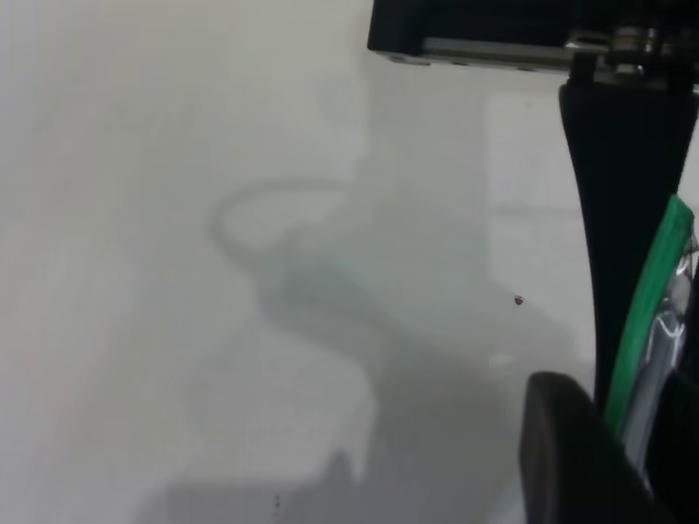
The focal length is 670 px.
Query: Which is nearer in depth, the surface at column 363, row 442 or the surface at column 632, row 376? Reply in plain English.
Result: The surface at column 632, row 376, it seems.
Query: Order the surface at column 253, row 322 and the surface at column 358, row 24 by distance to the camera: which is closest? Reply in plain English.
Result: The surface at column 253, row 322 is nearer the lens.
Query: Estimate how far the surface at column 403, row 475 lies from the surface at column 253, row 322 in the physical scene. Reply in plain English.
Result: About 9.4 cm, straight-line.
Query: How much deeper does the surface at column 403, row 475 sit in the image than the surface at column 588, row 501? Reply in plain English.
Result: 20.4 cm, approximately.
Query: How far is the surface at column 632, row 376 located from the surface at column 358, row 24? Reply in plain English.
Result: My estimate is 30.3 cm.
